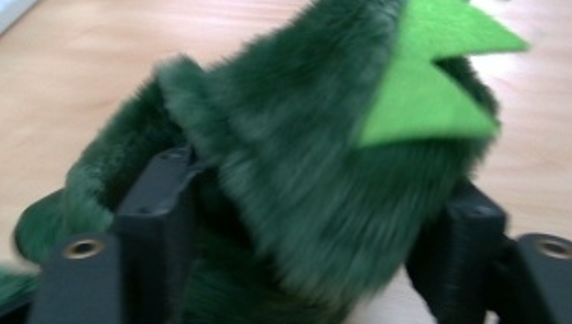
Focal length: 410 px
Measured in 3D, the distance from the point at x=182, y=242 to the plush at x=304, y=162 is 3.0 cm.
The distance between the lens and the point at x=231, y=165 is 8.8 cm.
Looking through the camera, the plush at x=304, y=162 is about 8.4 cm away.
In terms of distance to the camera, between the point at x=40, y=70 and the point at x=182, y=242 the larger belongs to the point at x=40, y=70.
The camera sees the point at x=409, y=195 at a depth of 8.2 cm.
